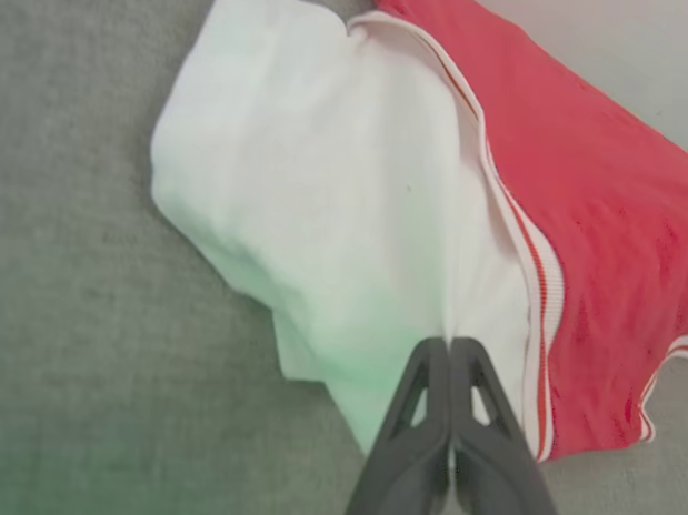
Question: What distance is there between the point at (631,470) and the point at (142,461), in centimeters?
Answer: 19.4cm

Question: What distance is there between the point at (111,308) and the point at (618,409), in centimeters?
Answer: 18.7cm

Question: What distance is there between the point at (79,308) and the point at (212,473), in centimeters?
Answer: 4.8cm

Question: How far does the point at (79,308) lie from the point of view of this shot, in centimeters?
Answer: 13.6cm

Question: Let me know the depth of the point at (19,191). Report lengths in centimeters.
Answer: 14.2cm

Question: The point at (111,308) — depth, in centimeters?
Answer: 13.9cm

